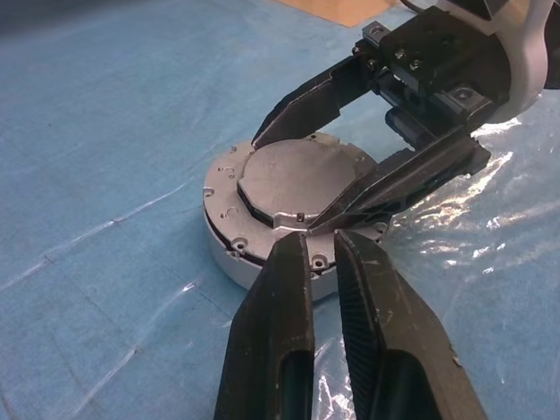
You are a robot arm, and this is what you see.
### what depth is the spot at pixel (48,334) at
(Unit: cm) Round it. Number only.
15

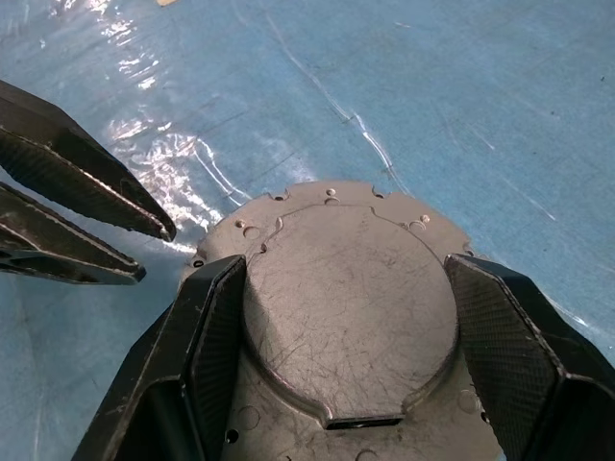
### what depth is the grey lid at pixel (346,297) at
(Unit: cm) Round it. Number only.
9

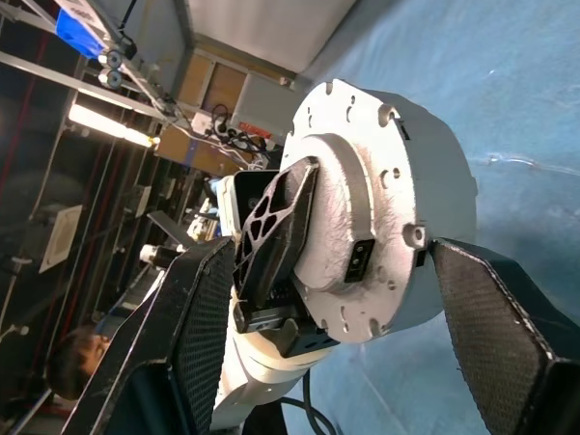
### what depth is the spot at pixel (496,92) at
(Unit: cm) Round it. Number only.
24

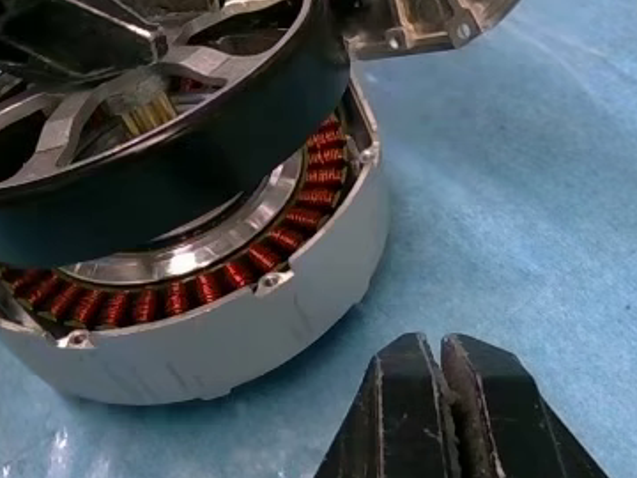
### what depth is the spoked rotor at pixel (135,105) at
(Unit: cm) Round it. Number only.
12

